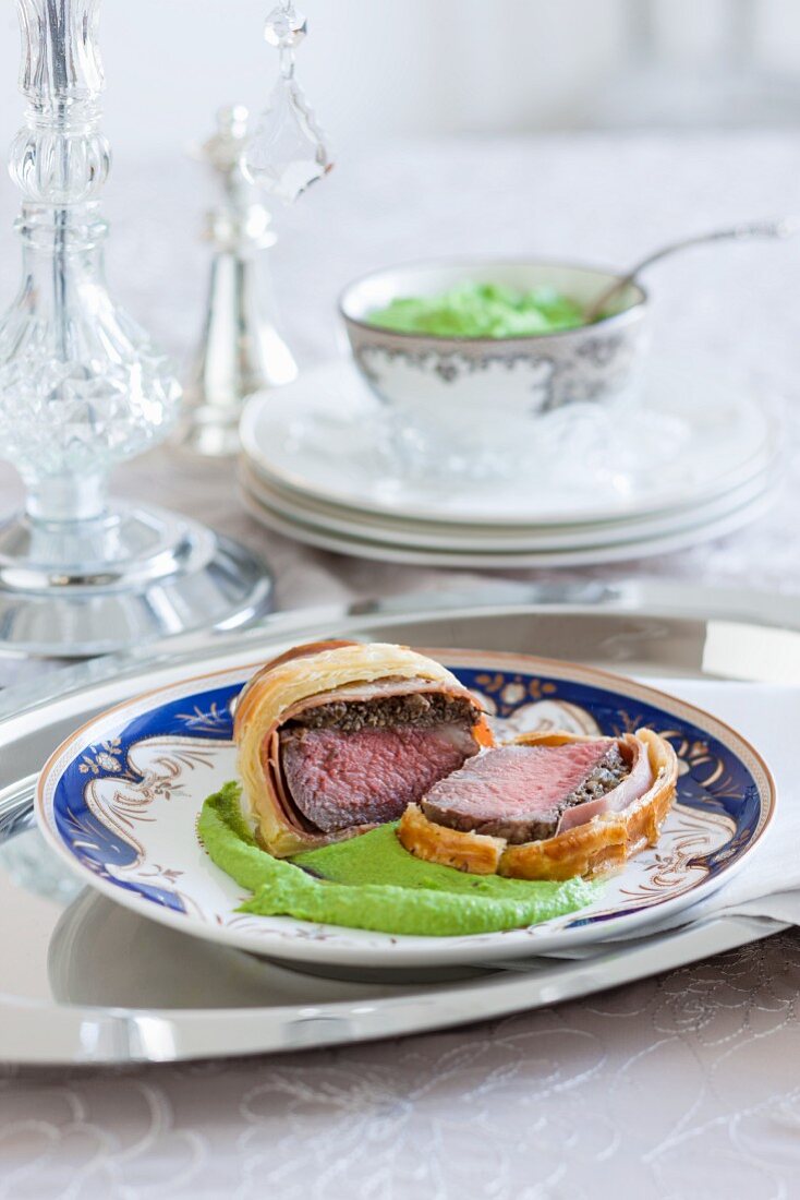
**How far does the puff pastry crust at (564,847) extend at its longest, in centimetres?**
That's around 8.8 centimetres.

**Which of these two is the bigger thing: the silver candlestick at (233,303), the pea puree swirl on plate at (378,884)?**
The bigger one is the silver candlestick.

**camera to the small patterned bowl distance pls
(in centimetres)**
Looks like 107.2 centimetres.

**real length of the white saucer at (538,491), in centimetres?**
Around 24.9 centimetres, longest side.

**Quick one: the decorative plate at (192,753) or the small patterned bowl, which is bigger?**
The decorative plate.

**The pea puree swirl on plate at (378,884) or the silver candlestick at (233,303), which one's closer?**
That would be the pea puree swirl on plate.

